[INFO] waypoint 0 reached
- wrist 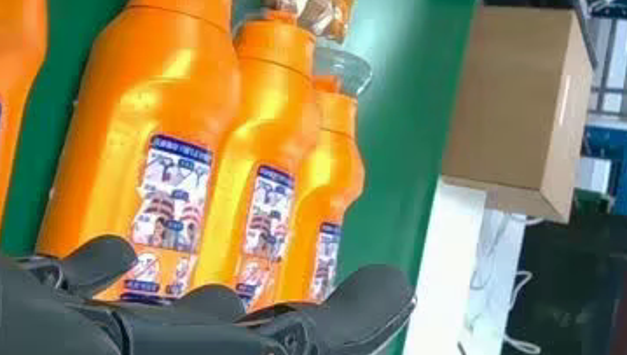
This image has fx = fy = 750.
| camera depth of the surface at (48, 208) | 13.5 inches. |
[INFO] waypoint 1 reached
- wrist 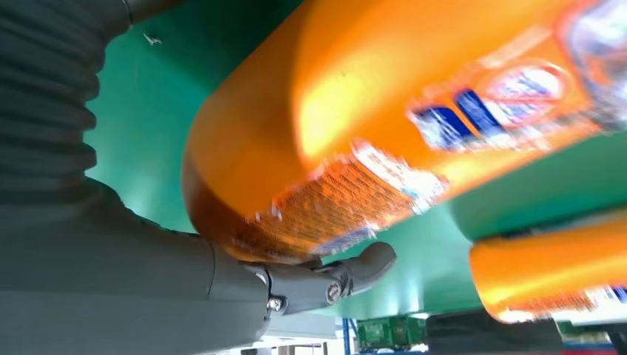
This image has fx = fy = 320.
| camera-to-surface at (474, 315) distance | 29.1 inches. |
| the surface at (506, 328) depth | 27.7 inches. |
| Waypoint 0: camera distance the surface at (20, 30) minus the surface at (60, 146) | -4.8 inches. |
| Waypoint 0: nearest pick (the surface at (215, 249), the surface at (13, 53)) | The surface at (13, 53). |
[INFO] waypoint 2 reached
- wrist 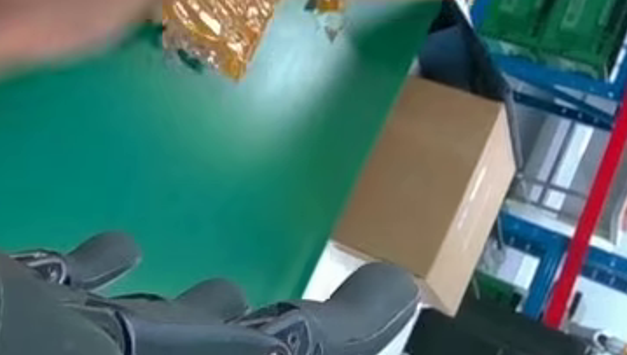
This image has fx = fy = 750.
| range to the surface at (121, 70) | 17.5 inches. |
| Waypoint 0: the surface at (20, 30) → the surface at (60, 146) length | 5.1 inches. |
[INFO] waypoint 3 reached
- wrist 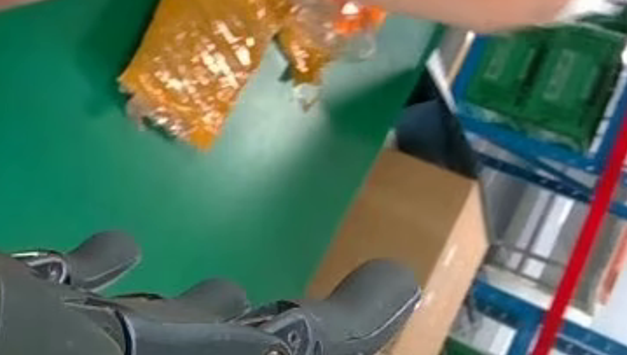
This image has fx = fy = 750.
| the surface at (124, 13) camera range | 17.0 inches. |
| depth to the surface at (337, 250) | 33.6 inches. |
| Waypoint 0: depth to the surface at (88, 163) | 13.0 inches. |
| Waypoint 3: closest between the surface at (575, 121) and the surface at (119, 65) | The surface at (119, 65). |
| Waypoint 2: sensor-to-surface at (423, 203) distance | 33.0 inches. |
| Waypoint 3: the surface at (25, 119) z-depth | 15.6 inches. |
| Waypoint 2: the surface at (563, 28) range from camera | 111.5 inches. |
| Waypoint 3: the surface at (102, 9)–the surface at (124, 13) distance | 0.7 inches. |
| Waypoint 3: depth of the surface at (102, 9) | 16.4 inches. |
